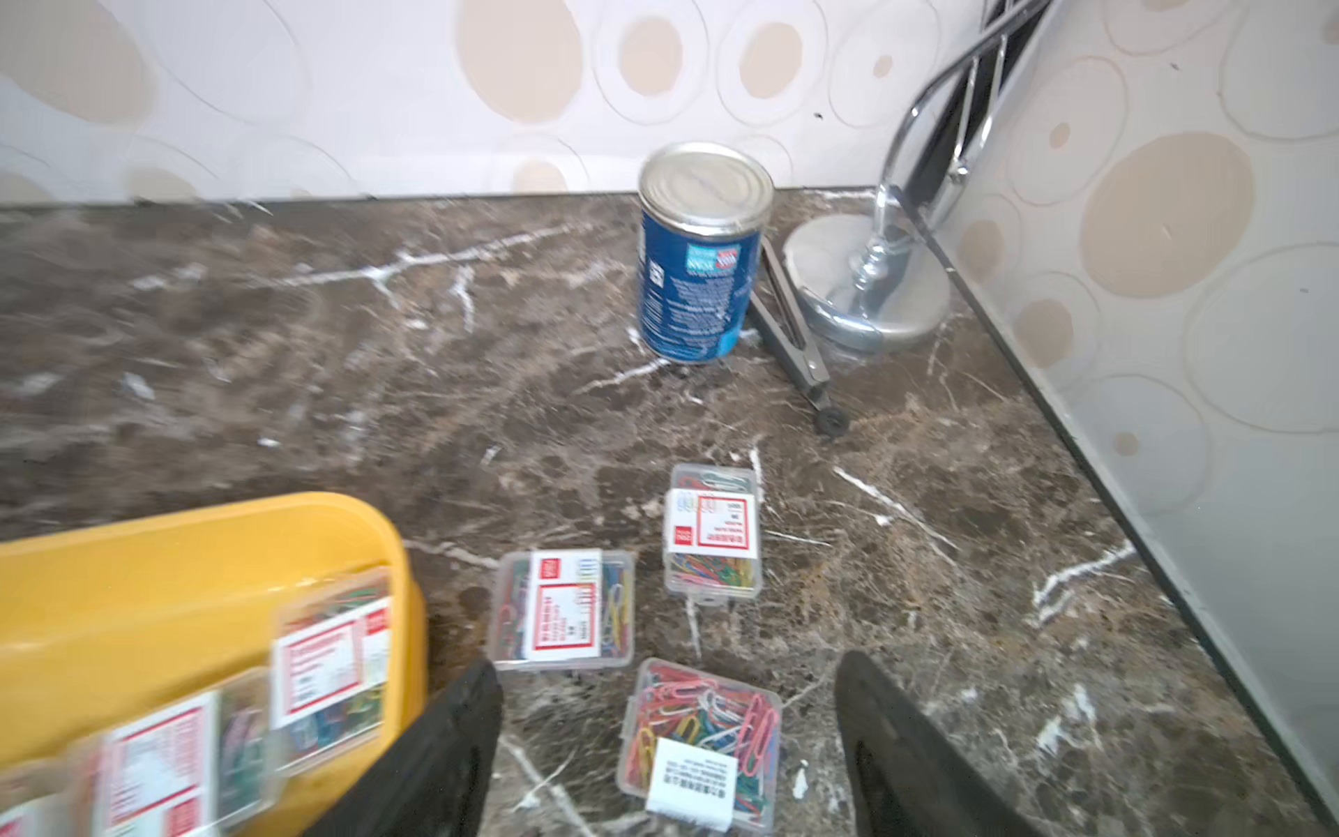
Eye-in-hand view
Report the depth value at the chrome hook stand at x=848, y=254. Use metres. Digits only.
0.406
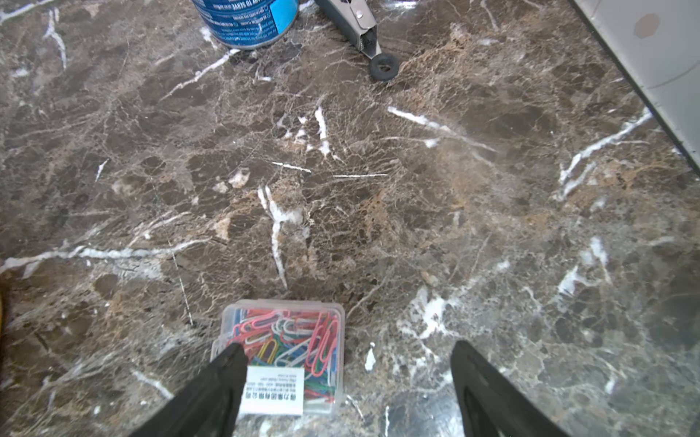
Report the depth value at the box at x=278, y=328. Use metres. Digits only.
0.138
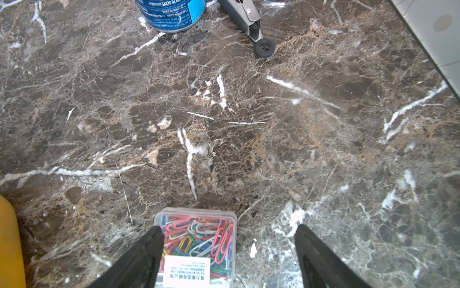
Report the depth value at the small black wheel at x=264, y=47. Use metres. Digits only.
0.189
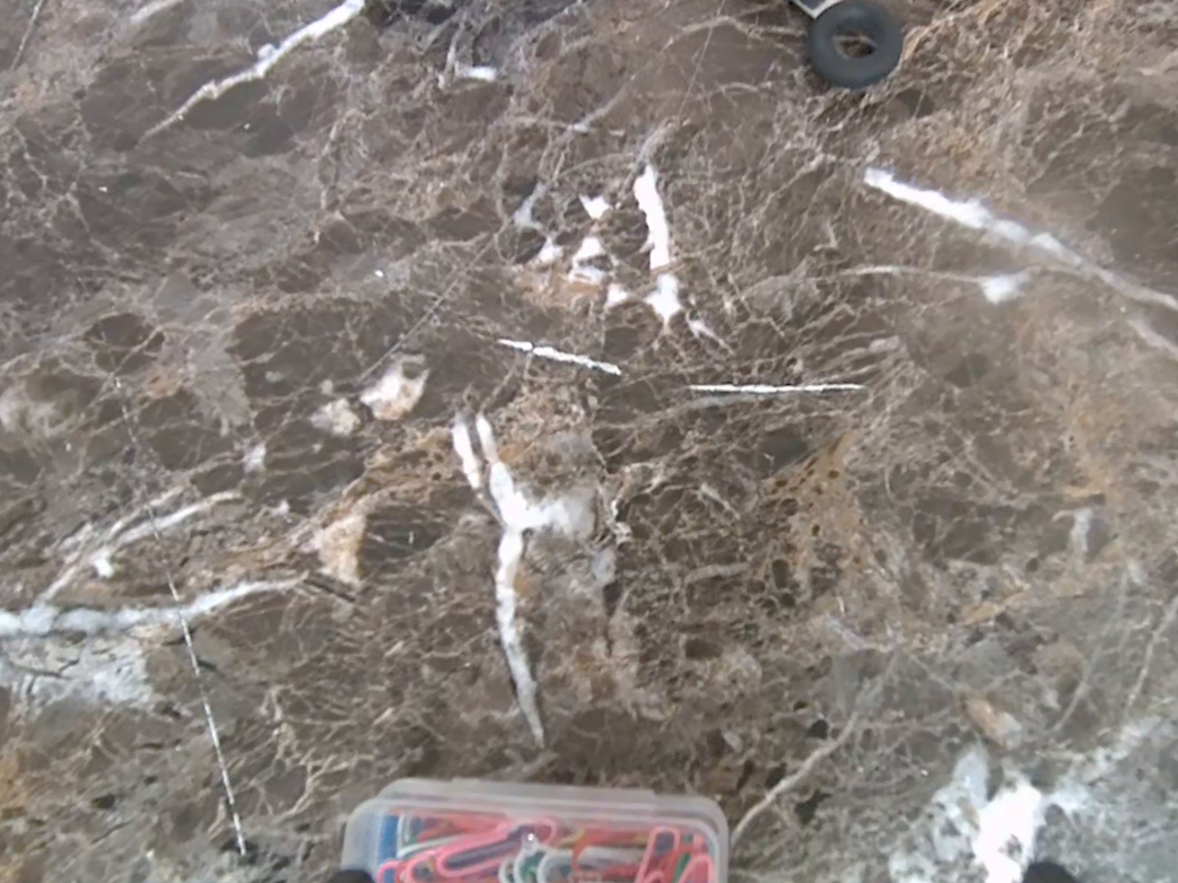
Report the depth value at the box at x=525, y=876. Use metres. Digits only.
0.135
